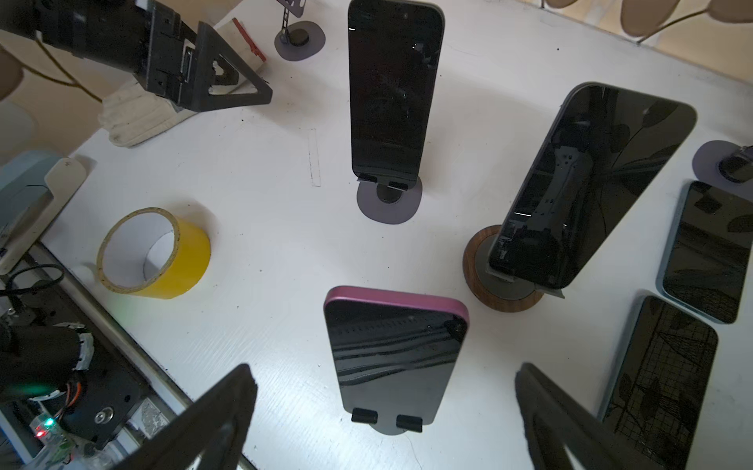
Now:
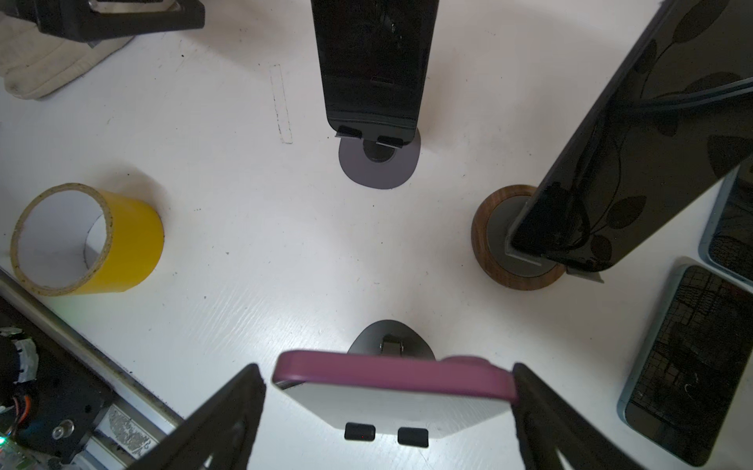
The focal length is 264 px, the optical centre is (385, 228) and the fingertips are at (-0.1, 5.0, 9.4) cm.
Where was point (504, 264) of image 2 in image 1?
[489, 287]
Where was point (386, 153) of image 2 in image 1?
[395, 195]
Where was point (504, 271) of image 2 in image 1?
[490, 294]
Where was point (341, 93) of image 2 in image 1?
[360, 150]
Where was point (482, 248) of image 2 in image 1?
[471, 274]
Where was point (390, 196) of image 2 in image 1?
[396, 229]
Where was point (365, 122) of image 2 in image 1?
[378, 172]
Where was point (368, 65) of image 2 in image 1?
[381, 131]
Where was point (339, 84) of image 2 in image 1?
[358, 144]
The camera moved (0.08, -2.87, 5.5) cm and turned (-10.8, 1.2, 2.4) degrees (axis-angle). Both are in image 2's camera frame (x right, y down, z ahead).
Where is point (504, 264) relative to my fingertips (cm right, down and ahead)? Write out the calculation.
In image 1: (489, 287)
Lens distortion: small
Without the rotation = (489, 287) rotated by (10.8, -1.2, -2.4) degrees = (482, 232)
Shift in y = 232 - 264 = -32 px
Pixels from centre = 232 - 228 = 4 px
Depth = (focal length * move down - pixels from centre * move ahead) / shift = (264 * (-2.87) - 4 * 5.5) / (-32) = (-757.68 - 22) / (-32) = -779.68 / (-32) = 24.4 cm
Right of the camera ~ 11.0 cm
Down from the camera ~ 3.1 cm
From the fingertips = (right, down, depth) - fingertips = (11.0, 3.1, 24.4) - (-0.1, 5.0, 9.4) = (11.1, -1.9, 15.0) cm
Between the fingers? no
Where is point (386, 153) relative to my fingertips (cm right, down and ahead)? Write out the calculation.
In image 1: (395, 195)
Lens distortion: small, but non-square pixels can throw off triangulation
Depth ~ 26.2 cm
Right of the camera ~ 0.2 cm
Down from the camera ~ -7.0 cm
From the fingertips = (right, down, depth) - fingertips = (0.2, -7.0, 26.2) - (-0.1, 5.0, 9.4) = (0.3, -12.0, 16.8) cm
Between the fingers? no
